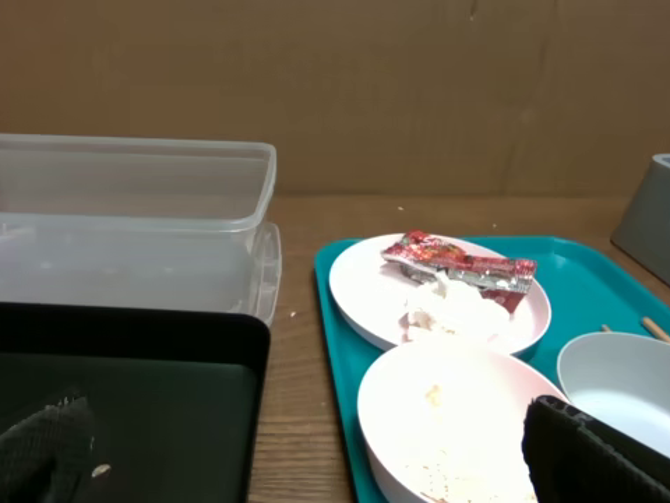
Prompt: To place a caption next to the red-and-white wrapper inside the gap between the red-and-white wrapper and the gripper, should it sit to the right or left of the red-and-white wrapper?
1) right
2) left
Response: 2) left

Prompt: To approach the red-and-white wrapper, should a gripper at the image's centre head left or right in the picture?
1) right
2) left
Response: 1) right

